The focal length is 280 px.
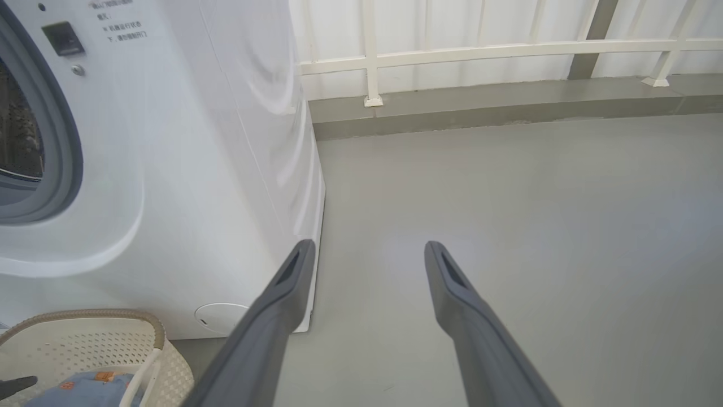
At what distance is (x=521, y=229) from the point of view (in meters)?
0.58

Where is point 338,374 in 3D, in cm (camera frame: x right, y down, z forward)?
(-3.5, 25.1, 39.9)

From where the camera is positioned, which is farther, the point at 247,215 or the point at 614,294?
the point at 614,294

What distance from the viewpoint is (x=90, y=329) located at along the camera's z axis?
0.38 metres

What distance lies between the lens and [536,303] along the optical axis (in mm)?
450

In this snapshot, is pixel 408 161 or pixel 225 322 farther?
pixel 408 161

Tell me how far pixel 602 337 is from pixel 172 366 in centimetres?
60.8

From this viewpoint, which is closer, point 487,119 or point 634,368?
point 634,368

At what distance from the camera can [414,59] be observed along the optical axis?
2.835ft

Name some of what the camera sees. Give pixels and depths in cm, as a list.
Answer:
- grey floor [508,226]: 59.0 cm
- white washing machine [169,169]: 23.5 cm

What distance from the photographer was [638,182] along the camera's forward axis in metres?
0.65

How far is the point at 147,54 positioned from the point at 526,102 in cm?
105.0

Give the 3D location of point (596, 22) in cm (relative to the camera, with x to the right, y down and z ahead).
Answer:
(78.6, -60.6, 87.0)

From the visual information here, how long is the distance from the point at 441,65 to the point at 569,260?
2.576 ft

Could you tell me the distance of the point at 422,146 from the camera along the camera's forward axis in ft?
2.93

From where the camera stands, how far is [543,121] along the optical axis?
93.0 centimetres

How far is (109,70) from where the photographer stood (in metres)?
0.18

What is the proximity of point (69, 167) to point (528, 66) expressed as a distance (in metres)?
1.28
